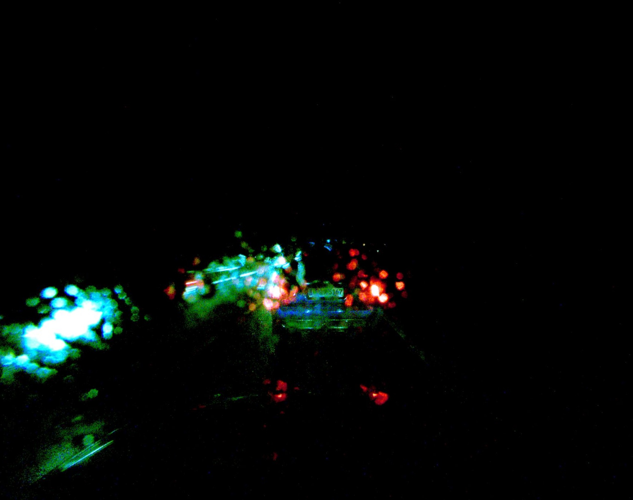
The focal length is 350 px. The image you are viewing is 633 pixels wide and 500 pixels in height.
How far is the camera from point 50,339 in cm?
499

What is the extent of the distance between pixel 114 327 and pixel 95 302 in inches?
18.4

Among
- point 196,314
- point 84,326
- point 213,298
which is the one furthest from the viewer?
point 213,298

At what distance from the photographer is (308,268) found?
5.42 metres

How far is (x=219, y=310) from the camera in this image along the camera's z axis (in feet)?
31.4

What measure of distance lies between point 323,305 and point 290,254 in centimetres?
93

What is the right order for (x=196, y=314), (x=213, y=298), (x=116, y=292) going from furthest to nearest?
(x=213, y=298) → (x=196, y=314) → (x=116, y=292)

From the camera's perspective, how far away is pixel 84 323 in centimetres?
508

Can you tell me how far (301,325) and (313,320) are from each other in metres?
0.23

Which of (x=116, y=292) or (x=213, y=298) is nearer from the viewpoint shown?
(x=116, y=292)

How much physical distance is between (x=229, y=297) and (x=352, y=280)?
25.3 ft

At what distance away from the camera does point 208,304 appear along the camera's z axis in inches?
392

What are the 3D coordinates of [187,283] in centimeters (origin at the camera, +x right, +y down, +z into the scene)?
(-284, 72, 783)

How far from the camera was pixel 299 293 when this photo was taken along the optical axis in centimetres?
541

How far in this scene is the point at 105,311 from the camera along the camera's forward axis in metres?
5.30

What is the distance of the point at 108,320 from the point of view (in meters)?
5.32

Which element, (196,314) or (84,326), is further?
(196,314)

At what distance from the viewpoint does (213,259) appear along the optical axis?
49.1 m

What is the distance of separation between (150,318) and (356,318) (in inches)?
135

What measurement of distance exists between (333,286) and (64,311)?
388 centimetres

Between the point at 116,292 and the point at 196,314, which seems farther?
the point at 196,314

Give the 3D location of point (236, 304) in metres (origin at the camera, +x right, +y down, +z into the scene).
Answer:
(-2.38, 1.61, 10.61)

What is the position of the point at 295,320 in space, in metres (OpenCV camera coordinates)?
(-0.32, 1.06, 5.36)
